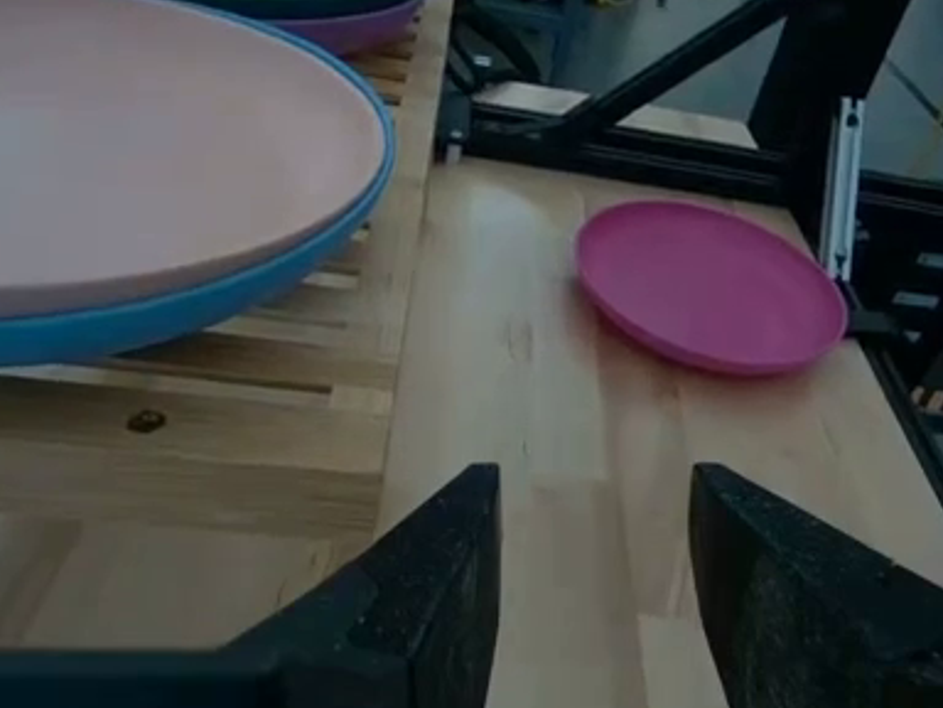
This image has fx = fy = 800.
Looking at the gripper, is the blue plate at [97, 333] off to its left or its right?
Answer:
I'd say left.
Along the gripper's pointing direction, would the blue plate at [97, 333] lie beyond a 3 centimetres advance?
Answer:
Yes.
